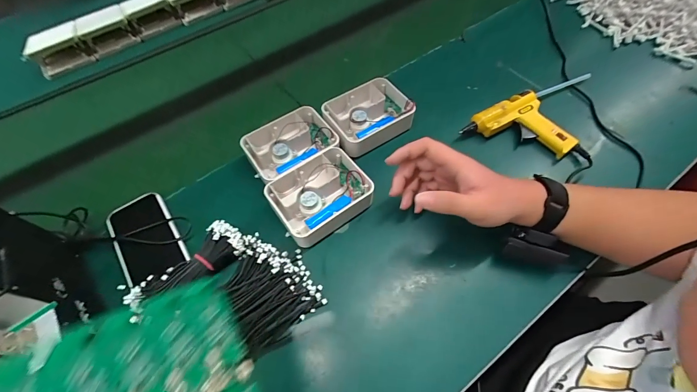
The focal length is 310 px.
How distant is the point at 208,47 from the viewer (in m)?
0.74

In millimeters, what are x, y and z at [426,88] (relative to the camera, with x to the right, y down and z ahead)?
(187, -256, 742)

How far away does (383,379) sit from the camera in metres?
0.42

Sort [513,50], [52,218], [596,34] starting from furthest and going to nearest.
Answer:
[513,50] → [596,34] → [52,218]

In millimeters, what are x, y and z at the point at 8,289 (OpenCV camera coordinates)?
(-304, 83, 279)

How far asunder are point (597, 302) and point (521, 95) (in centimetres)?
35.8

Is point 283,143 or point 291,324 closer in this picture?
point 291,324

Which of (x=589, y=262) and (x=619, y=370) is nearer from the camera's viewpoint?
(x=619, y=370)

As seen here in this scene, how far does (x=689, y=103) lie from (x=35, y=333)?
0.97 metres

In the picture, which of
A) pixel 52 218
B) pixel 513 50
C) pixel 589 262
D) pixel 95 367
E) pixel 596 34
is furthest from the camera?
pixel 513 50

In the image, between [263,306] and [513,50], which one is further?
[513,50]

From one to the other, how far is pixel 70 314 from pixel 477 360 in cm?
49.0

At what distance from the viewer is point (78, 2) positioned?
95.5 cm

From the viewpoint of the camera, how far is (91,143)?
526mm

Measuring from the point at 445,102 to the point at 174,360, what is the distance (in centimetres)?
77.9

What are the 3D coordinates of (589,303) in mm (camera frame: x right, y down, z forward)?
(393, 176, 509)

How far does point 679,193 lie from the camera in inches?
14.41

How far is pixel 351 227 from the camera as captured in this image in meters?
0.43

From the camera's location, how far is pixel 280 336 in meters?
0.37

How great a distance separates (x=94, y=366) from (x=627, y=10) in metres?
0.96

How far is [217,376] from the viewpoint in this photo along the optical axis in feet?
0.69

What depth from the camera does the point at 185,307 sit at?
221 mm

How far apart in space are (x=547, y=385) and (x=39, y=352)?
0.54 meters
